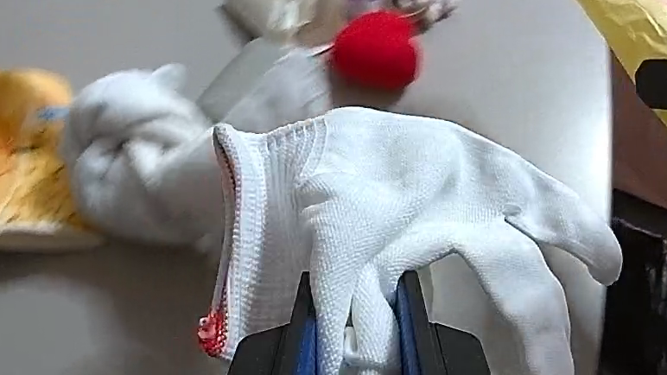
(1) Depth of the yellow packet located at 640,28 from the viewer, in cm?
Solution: 18.2 centimeters from the camera.
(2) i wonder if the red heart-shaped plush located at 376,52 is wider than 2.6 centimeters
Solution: yes
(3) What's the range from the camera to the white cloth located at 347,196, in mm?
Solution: It's about 128 millimeters away.
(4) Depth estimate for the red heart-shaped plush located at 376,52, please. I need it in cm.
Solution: About 26.2 centimeters from the camera.
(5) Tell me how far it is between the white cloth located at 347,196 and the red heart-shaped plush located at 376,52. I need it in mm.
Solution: 150 millimeters or so.
